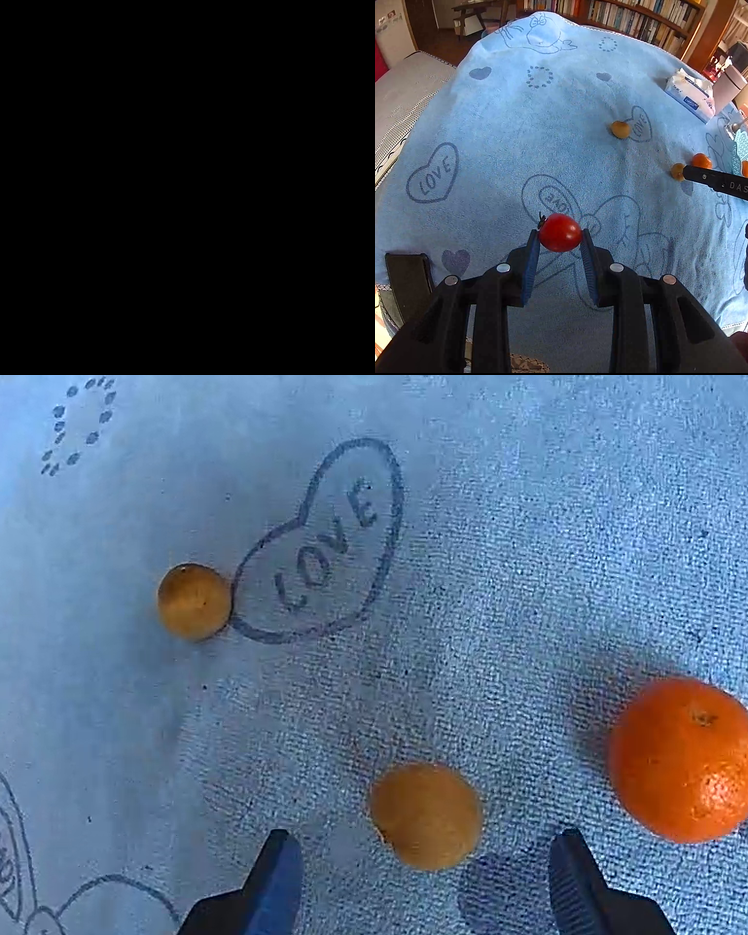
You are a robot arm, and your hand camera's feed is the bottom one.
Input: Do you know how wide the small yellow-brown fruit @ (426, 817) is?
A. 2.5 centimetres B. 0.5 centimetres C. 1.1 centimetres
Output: A
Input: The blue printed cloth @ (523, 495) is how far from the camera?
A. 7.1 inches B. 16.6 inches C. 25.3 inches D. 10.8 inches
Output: A
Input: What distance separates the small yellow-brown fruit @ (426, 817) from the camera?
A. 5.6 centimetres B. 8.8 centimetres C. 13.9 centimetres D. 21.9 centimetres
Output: C
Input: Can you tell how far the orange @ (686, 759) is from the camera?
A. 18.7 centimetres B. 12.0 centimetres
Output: B
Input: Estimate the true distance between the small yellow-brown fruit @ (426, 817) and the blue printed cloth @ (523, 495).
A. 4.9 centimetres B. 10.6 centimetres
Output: B
